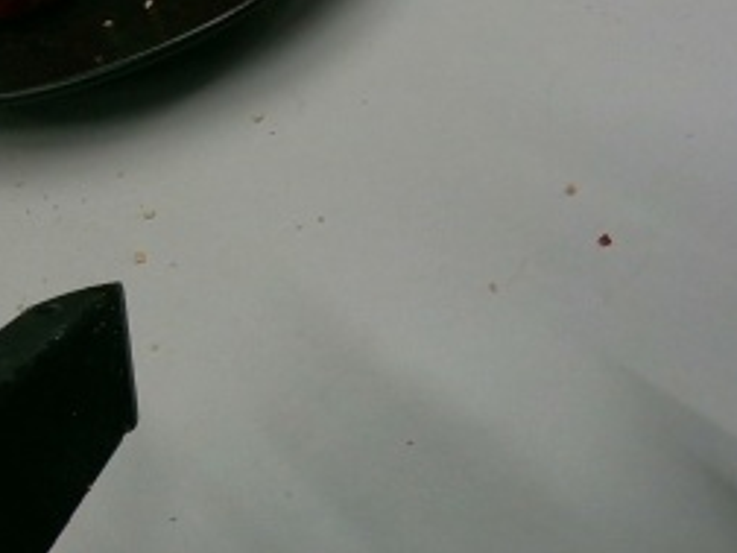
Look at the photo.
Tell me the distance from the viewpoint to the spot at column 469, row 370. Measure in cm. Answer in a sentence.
From where the picture was taken, the spot at column 469, row 370 is about 12.5 cm away.
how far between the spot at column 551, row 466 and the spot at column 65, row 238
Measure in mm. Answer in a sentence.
Going straight from the spot at column 551, row 466 to the spot at column 65, row 238 covers 126 mm.
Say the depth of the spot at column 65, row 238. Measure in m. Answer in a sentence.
In camera coordinates, the spot at column 65, row 238 has a depth of 0.161 m.
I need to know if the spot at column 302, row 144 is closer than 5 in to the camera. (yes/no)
No.
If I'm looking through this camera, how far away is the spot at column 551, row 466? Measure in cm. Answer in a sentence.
The depth of the spot at column 551, row 466 is 11.2 cm.
